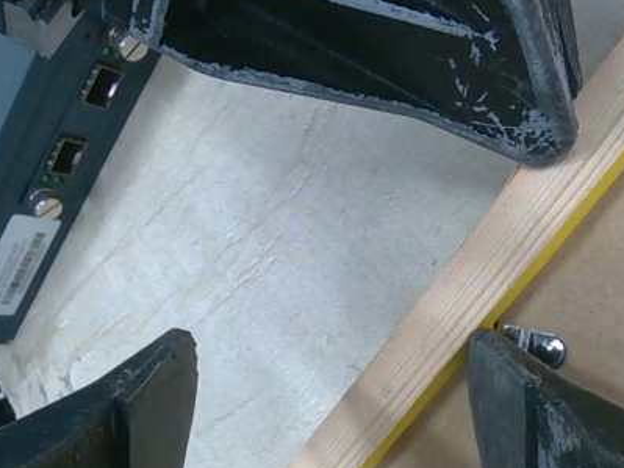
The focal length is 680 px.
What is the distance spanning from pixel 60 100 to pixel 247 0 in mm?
135

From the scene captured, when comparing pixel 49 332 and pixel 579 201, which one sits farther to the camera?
pixel 49 332

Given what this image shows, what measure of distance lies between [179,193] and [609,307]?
149 millimetres

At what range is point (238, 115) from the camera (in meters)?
0.222

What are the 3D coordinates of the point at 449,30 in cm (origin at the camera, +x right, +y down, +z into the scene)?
(2.2, -3.3, 11.1)

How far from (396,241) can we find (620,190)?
0.060 metres

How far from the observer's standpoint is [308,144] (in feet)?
0.664

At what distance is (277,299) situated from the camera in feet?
0.668

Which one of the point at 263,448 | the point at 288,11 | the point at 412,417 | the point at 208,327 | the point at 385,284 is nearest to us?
the point at 288,11

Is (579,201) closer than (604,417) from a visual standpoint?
No

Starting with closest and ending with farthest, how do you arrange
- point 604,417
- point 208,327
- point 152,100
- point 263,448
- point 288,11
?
point 604,417 → point 288,11 → point 263,448 → point 208,327 → point 152,100

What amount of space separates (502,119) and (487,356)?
0.045 meters

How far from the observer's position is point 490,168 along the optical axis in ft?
0.542

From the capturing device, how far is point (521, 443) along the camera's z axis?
105 millimetres

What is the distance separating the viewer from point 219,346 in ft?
0.713

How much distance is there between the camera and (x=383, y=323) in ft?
0.585

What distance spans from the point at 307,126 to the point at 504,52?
9.7cm

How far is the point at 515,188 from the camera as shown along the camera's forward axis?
0.463ft

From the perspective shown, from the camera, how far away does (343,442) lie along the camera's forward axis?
0.162 meters

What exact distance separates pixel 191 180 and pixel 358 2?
136 millimetres

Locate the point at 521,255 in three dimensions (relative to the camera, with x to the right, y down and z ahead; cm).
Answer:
(4.3, 0.5, 13.9)

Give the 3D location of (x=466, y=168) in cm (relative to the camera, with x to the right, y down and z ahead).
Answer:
(3.9, -1.6, 16.9)

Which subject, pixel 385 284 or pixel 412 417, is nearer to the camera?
pixel 412 417
